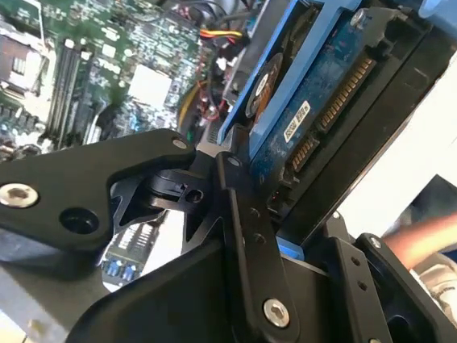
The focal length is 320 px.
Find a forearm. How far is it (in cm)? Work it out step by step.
Pixel: (420, 240)
Opposite edges: (427, 221), (440, 249)
Size in the image = sqrt((440 - 427)^2 + (249 - 221)^2) = 31 px
True size ≈ 7.8 cm
Distance from the camera = focal length * true size / size in the image = 320 * 7.8 / 31 = 80.5 cm
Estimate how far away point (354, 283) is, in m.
0.087
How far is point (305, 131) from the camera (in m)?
0.105
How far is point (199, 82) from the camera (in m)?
0.391
